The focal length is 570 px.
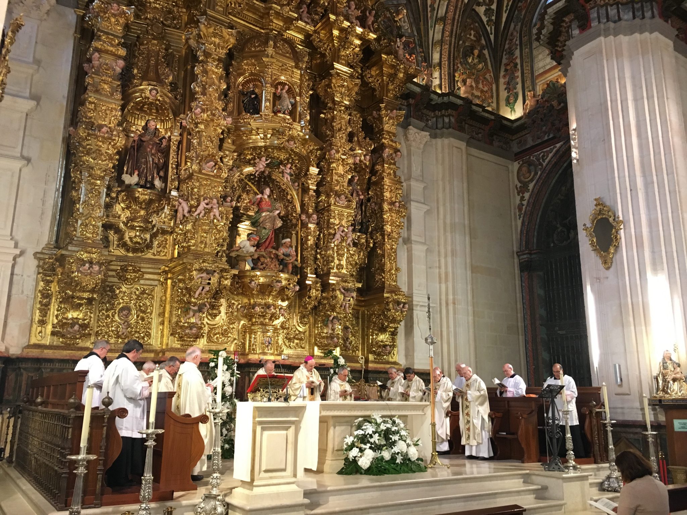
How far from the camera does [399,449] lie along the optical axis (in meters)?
8.10

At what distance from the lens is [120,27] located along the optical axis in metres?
11.1

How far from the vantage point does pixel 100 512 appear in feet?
18.2

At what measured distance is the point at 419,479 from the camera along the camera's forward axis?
739 cm

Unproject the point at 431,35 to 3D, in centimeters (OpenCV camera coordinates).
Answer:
(269, -681, 1736)

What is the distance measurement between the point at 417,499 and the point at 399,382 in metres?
5.27

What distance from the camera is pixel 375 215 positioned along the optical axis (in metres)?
14.4

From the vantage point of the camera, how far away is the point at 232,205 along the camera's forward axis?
1206 centimetres

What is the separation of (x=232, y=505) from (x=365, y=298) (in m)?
8.38

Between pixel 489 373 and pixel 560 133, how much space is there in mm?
7282

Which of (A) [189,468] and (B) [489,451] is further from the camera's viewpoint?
(B) [489,451]

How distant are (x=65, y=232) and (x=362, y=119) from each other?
8079mm

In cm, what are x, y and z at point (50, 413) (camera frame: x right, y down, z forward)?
(-342, 182, 660)

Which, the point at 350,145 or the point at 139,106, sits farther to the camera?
the point at 350,145

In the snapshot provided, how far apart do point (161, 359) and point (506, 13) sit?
15136 mm

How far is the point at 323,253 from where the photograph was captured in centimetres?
1305

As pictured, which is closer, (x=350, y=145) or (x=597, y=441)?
(x=597, y=441)

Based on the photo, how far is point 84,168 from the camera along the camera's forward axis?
10.3m

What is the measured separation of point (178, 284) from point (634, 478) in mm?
8673

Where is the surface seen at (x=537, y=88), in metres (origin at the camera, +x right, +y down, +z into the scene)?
(6.00, -5.24, 17.50)

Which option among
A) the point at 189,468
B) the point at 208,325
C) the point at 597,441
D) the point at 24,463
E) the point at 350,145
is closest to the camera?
the point at 189,468

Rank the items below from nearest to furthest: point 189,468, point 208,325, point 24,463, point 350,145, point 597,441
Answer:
point 189,468 < point 24,463 < point 597,441 < point 208,325 < point 350,145

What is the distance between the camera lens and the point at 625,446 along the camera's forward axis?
11047 millimetres
